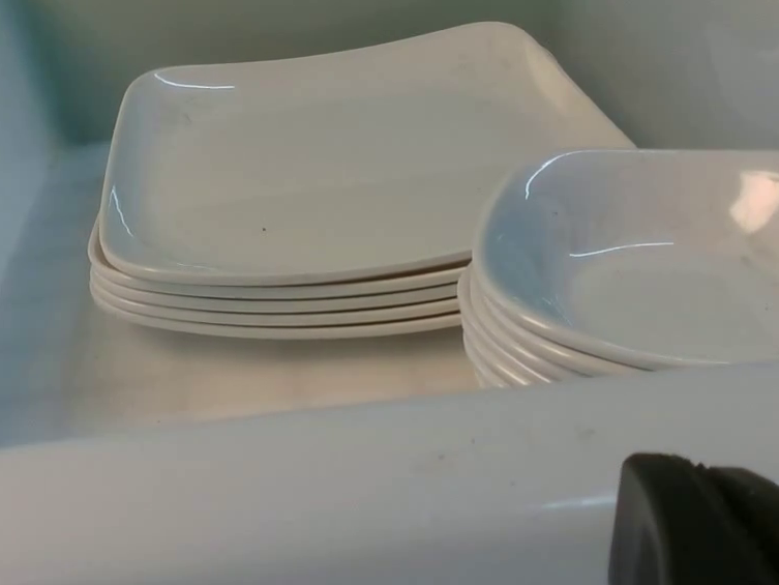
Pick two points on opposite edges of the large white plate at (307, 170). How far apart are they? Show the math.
Real size ≈ 23.3 cm
Edge pixels: (103, 197), (611, 123)
Size in the image = √((611 − 103)² + (197 − 123)²) = 513 px
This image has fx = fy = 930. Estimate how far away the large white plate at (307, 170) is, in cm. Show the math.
Depth = focal length × real size / size in the image = 930 × 23.3 / 513 = 42.2 cm
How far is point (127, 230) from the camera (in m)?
0.40
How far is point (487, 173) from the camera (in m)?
0.43
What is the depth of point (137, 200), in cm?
43.4
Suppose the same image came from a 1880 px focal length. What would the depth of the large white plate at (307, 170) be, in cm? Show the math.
Depth = focal length × real size / size in the image = 1880 × 23.3 / 513 = 85.4 cm
